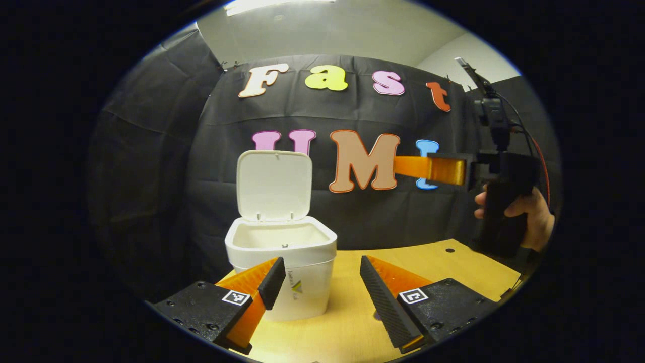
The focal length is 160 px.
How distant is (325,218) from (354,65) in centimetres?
97.6

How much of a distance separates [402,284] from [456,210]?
2.834ft

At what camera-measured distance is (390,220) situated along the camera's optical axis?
70.6cm

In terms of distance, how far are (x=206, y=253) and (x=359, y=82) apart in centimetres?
142.6

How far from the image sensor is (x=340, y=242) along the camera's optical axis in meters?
0.724

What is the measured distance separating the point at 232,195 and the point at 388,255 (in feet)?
2.686

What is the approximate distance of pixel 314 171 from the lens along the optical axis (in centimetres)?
68.7

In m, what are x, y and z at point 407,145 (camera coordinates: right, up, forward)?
(0.404, 0.201, 0.664)

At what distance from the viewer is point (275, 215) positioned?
1.246 feet

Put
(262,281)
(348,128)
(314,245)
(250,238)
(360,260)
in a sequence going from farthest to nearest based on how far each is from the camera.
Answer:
(348,128), (360,260), (250,238), (314,245), (262,281)

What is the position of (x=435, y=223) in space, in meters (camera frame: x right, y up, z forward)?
(0.606, -0.244, 0.677)

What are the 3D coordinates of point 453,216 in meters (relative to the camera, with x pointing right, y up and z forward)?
(0.710, -0.206, 0.635)

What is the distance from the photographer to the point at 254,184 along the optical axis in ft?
1.156

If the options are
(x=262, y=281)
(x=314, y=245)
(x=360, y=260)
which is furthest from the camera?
(x=360, y=260)

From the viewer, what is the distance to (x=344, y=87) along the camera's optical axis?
68.0cm

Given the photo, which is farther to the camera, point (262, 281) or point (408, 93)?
point (408, 93)

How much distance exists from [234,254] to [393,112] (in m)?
0.845

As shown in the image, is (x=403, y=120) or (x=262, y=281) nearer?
(x=262, y=281)

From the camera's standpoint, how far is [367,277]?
109 mm

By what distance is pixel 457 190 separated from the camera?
622 millimetres

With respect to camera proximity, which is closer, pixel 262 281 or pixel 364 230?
pixel 262 281

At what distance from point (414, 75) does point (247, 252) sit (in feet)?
3.780

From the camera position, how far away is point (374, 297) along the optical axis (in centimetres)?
8.3
